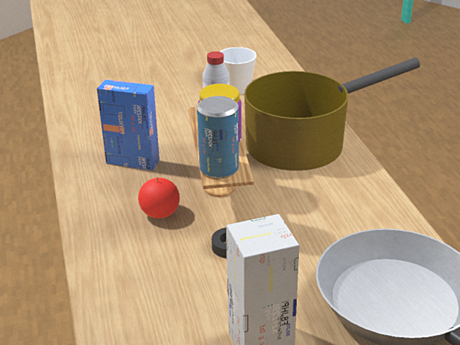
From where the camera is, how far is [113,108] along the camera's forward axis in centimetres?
139.6

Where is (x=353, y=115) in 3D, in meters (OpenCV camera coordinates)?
(0.562, -0.259, 3.426)

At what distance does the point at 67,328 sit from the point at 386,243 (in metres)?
1.395

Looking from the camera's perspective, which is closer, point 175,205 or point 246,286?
point 246,286

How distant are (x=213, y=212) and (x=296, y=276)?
0.382 meters

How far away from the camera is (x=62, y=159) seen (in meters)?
1.489

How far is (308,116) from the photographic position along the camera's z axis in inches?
62.44

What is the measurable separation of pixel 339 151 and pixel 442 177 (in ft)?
5.383

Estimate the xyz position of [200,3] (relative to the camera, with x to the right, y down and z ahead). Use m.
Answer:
(-0.086, -0.490, 2.190)

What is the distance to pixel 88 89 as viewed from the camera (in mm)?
1740

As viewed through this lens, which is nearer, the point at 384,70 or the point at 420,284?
the point at 420,284

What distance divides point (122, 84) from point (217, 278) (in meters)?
0.427

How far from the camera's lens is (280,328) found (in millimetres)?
1017

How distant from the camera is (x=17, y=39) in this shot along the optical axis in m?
4.202

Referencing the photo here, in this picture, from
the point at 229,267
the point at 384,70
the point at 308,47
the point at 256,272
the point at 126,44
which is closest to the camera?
the point at 256,272

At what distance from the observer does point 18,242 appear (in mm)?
2688

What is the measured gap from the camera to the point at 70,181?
56.02 inches
